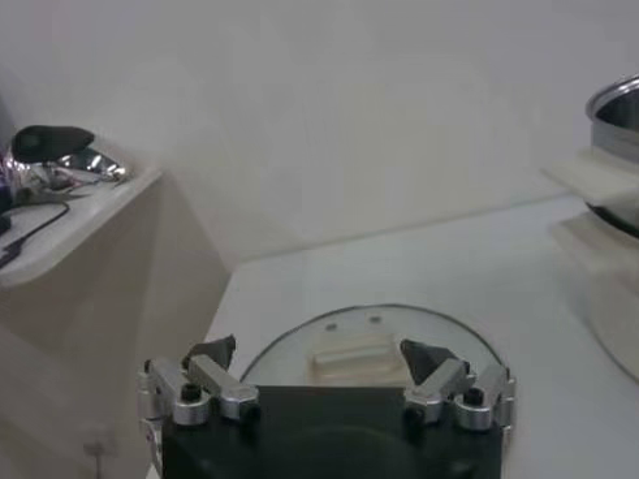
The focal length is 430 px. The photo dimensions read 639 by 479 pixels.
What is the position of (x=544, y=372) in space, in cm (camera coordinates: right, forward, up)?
(21.1, 40.6, -12.5)

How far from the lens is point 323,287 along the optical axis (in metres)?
0.629

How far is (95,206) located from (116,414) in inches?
25.82

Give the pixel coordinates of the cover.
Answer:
[357,326]

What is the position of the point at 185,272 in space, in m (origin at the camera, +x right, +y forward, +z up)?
(-0.253, 0.798, -0.062)

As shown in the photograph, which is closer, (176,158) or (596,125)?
(596,125)

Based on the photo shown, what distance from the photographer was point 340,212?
72.3cm

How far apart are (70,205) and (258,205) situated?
0.283m

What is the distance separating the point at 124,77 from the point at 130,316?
464 mm

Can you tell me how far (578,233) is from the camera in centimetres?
35.7

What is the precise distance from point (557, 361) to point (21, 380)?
1077 millimetres

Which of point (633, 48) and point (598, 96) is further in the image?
point (633, 48)

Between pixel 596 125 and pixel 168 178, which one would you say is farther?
pixel 168 178

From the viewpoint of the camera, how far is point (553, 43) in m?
0.588

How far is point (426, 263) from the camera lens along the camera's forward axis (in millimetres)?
617

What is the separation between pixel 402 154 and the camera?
2.207ft

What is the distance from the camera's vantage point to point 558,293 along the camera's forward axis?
1.625 feet

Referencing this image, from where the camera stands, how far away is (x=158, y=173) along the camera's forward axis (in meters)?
0.693
